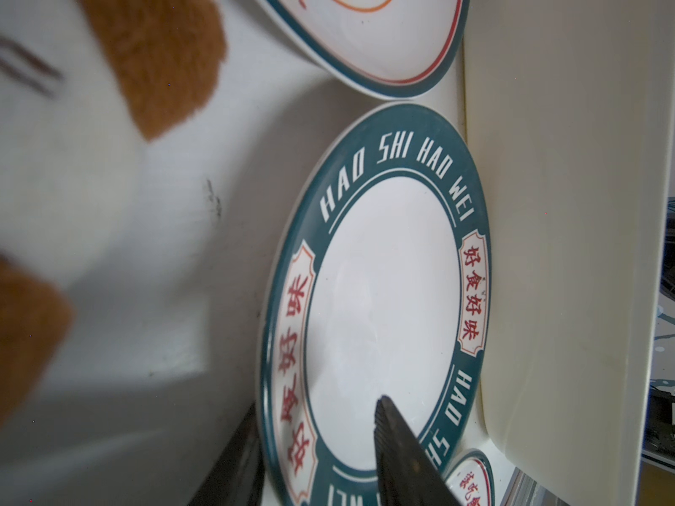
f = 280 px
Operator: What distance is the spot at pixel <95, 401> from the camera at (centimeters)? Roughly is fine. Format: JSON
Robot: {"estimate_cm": 6}
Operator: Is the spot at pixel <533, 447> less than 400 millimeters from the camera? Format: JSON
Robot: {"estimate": true}
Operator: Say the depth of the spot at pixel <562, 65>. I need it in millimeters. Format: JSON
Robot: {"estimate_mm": 153}
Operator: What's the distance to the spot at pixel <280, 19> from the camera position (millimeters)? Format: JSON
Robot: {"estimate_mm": 70}
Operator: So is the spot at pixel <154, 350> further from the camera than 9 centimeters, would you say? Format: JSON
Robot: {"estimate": false}
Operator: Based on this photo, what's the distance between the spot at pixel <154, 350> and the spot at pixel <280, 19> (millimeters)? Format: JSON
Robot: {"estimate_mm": 85}
